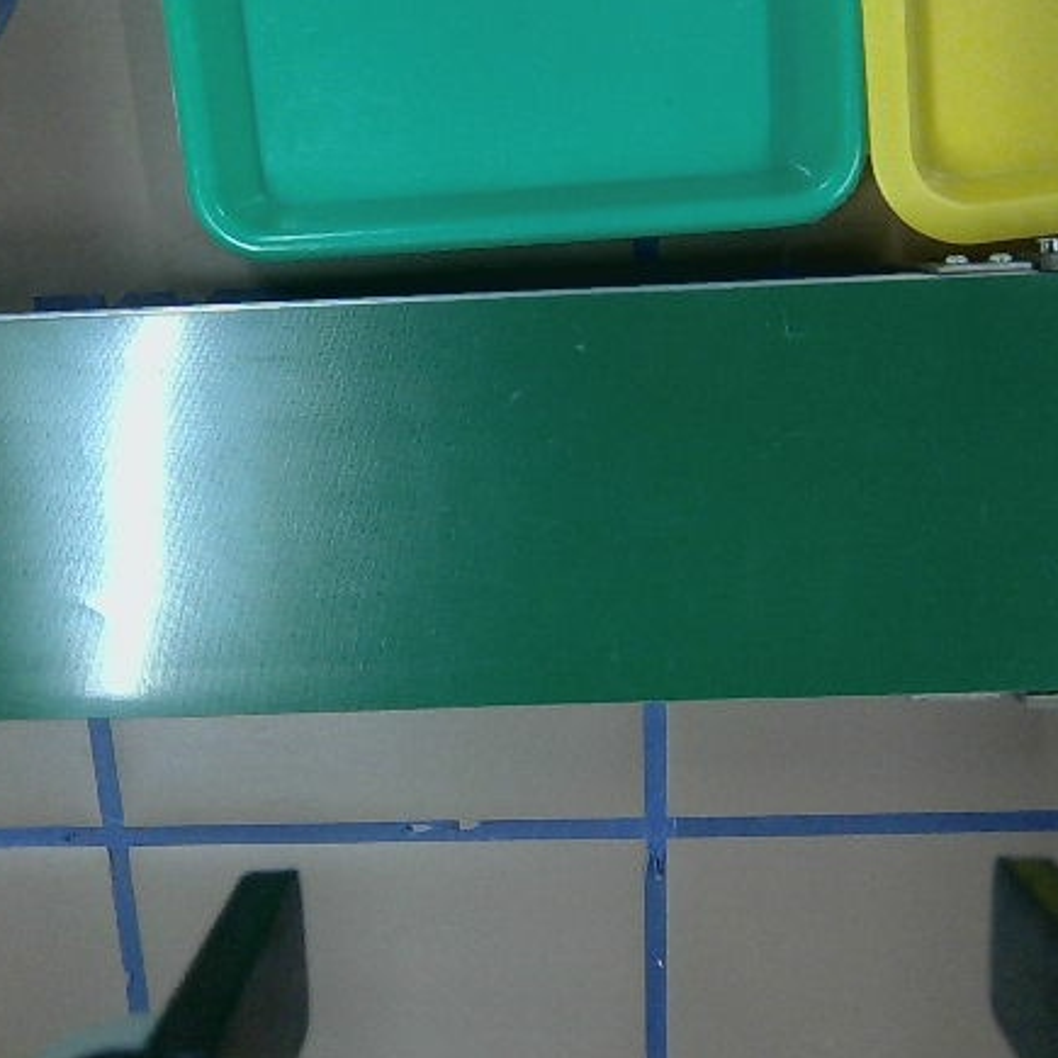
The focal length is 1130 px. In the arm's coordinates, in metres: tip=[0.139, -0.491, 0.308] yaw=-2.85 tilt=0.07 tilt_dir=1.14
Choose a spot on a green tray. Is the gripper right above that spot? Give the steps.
Green tray: pixel (451, 74)
Spot straight below the gripper: (622, 533)
Error right in the picture ≈ -0.061 m
Error up in the picture ≈ 0.169 m
Picture right, in the arm's axes = (cos(yaw), sin(yaw)) = (cos(-2.85), sin(-2.85)) = (-0.958, -0.287)
Picture up, in the arm's axes = (-sin(yaw), cos(yaw)) = (0.287, -0.958)
Move = error right * picture right + error up * picture up = -0.061 * (-0.958, -0.287) + 0.169 * (0.287, -0.958) = (0.107, -0.144) m
New position = tip + move = (0.139, -0.491) + (0.107, -0.144) = (0.246, -0.635) m
Length of the move = sqrt(0.107^2 + (-0.144)^2) = 0.179 m
Lined up (within 0.02 m)? 0.179 >= 0.02, so no
